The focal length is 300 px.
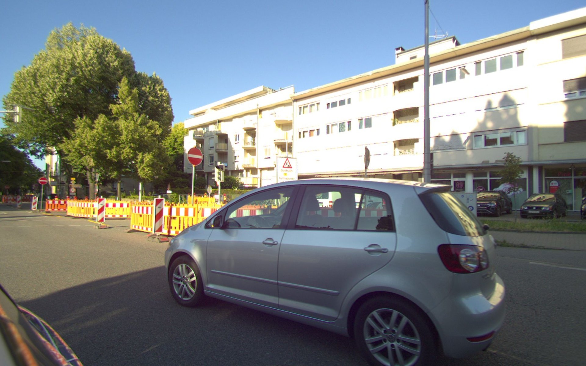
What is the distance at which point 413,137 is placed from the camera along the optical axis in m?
26.9

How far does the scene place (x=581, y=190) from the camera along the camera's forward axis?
20133 mm

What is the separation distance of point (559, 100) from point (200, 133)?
44.1 m

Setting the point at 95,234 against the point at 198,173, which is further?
the point at 198,173

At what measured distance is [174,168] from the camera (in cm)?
5283

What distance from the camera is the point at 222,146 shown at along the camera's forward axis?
45.5m

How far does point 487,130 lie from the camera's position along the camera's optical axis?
76.5ft

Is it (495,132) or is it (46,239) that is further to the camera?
(495,132)

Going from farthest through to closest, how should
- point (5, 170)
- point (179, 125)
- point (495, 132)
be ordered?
point (5, 170)
point (179, 125)
point (495, 132)

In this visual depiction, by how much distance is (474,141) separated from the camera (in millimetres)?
24019

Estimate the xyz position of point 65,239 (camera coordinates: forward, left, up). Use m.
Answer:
(9.69, 7.10, -1.79)

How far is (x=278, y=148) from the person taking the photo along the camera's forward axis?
39224mm

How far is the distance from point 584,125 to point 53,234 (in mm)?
29645

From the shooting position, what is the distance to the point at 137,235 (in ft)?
35.5

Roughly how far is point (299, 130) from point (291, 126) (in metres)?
2.57

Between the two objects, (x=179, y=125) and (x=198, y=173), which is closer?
(x=198, y=173)

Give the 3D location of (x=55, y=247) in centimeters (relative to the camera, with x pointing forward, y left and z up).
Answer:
(825, 630, -172)

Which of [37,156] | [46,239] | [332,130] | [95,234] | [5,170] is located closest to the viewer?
[46,239]

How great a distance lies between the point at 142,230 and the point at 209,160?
39688 mm

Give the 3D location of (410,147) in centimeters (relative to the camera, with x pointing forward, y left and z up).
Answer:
(2859, -1144, 313)

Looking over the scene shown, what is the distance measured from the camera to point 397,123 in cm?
2922

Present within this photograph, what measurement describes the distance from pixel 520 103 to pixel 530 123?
168 centimetres

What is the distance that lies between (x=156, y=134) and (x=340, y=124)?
2145 cm
